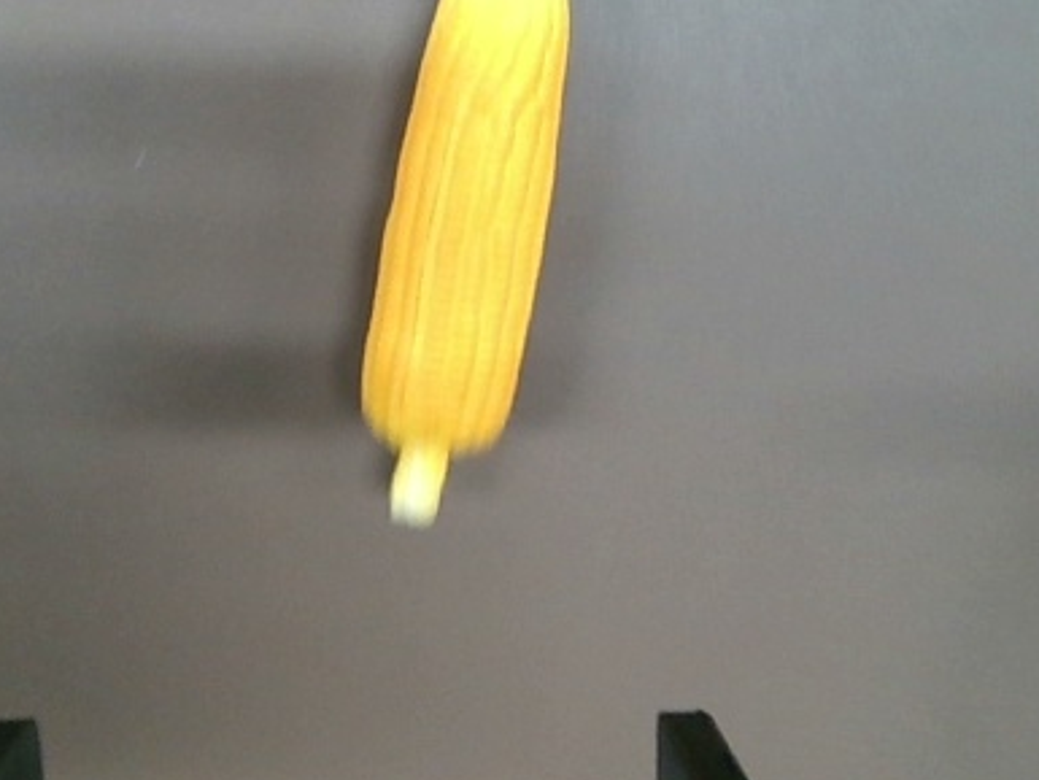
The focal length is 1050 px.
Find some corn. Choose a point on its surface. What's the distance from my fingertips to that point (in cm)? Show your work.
Where the fingertips would meet: at (353, 727), depth ≈ 16.4 cm
Corn: at (465, 222), depth ≈ 31.4 cm
Forward = object depth - fingertip depth = 31.4 - 16.4 = 15.0 cm
Right of the fingertips ≈ 2.4 cm
Down from the fingertips ≈ -9.7 cm
Total distance = √(forward² + right² + down²) = √(15.0² + 2.4² + (-9.7)²) = 18.0 cm
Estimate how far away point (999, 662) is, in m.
0.393
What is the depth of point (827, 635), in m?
0.393
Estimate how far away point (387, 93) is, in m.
0.345
